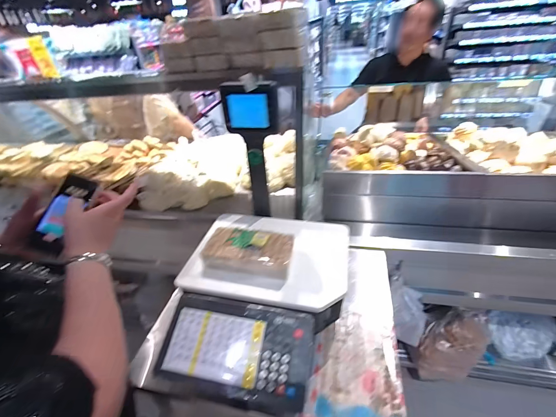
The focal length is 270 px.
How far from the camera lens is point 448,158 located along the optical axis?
1053 millimetres

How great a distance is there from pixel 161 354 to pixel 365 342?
1.480 ft

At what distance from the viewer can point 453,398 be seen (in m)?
1.42

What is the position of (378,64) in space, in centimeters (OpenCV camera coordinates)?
(60.6, -86.4, 164.2)

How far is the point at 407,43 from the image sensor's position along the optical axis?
1.54 metres

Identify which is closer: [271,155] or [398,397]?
[398,397]

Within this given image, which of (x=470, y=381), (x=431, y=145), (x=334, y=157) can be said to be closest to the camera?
(x=334, y=157)

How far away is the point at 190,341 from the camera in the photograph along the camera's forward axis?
572 millimetres

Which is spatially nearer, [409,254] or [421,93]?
[421,93]

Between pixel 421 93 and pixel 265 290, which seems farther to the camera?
pixel 421 93

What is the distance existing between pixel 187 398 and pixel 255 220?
0.48 metres

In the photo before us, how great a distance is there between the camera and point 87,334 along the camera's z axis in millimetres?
371

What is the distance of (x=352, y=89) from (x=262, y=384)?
1.63 m

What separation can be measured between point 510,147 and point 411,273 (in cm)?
96.1

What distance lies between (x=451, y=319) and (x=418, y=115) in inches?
41.52

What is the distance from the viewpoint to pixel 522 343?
117.7 centimetres

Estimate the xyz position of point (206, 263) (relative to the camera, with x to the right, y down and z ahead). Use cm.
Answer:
(-17.4, 13.3, 66.4)

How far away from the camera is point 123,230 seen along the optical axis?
1475 millimetres

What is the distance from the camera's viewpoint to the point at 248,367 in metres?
0.52

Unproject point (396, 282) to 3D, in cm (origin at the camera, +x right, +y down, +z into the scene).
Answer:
(41.1, 25.8, 95.2)

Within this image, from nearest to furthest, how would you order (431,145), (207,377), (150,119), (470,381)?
(207,377), (431,145), (470,381), (150,119)

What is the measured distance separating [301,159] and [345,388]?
67.1 cm

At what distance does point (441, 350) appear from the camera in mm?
1074
